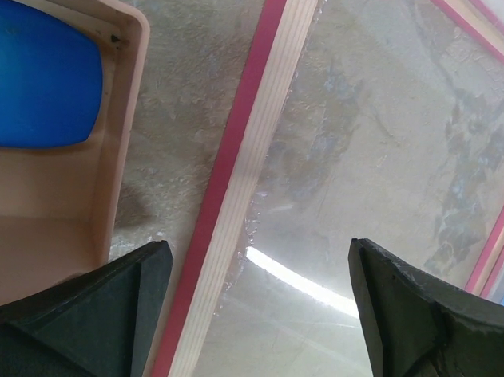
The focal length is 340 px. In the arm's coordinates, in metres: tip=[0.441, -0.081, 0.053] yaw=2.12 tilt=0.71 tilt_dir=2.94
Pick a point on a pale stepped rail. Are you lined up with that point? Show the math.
Pale stepped rail: pixel (242, 153)
Where the gripper would land if lowered vertically: (224, 215)
Error right in the image ~ 0.010 m
Error up in the image ~ 0.031 m
Image right, in the arm's axes = (cos(yaw), sin(yaw)) = (cos(2.12), sin(2.12)) = (-0.522, 0.853)
Image up, in the arm's axes = (-sin(yaw), cos(yaw)) = (-0.853, -0.522)
Move = error right * image right + error up * image up = 0.010 * (-0.522, 0.853) + 0.031 * (-0.853, -0.522) = (-0.032, -0.008) m
Goal = tip + move = (0.441, -0.081) + (-0.032, -0.008) = (0.409, -0.089) m
Length of the move = sqrt((-0.032)**2 + (-0.008)**2) = 0.033 m
Lined up (within 0.02 m)? 0.033 >= 0.02, so no
